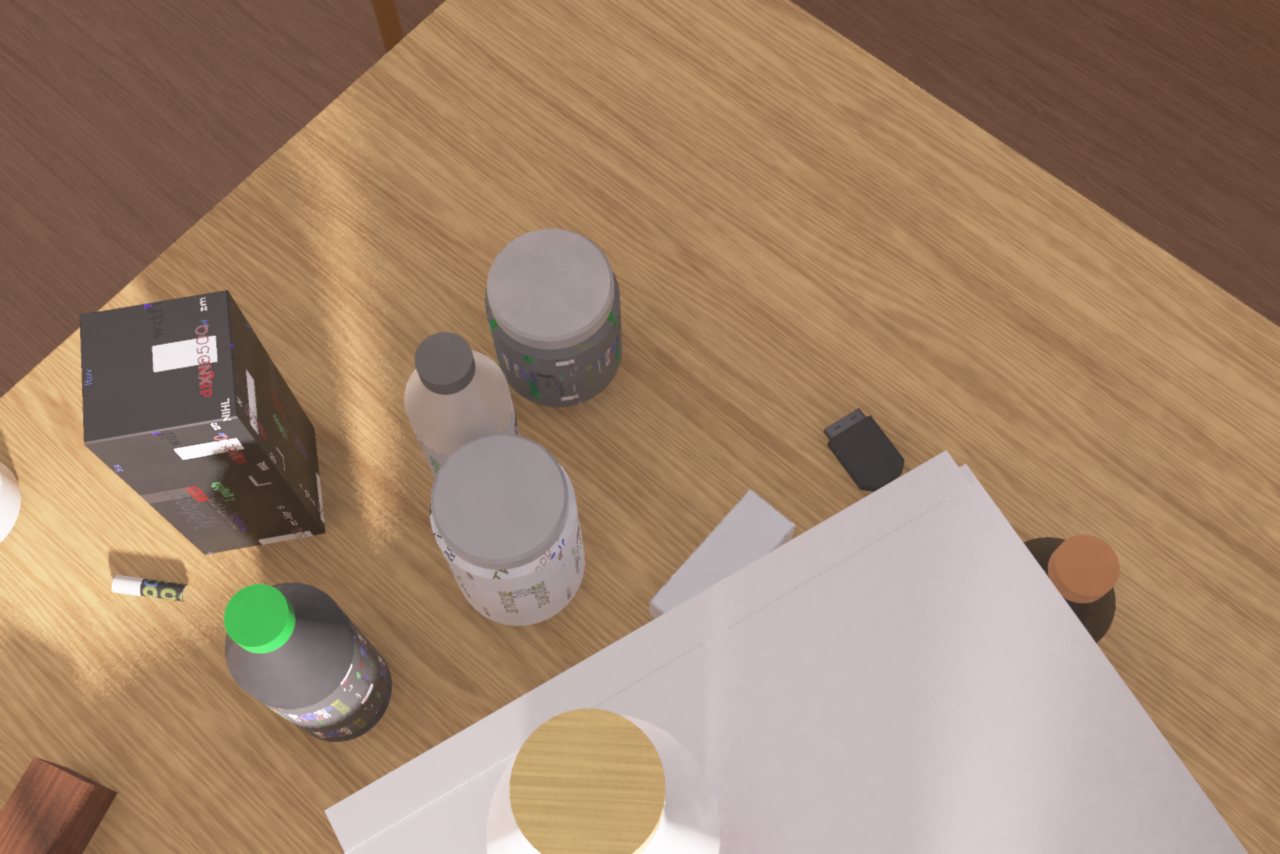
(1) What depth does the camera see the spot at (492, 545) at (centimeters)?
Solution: 68.6
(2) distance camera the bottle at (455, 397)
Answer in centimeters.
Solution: 70.2
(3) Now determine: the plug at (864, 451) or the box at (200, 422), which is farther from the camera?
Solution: plug
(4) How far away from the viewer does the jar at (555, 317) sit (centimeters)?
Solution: 77.0
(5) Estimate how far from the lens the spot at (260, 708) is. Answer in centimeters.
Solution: 78.6
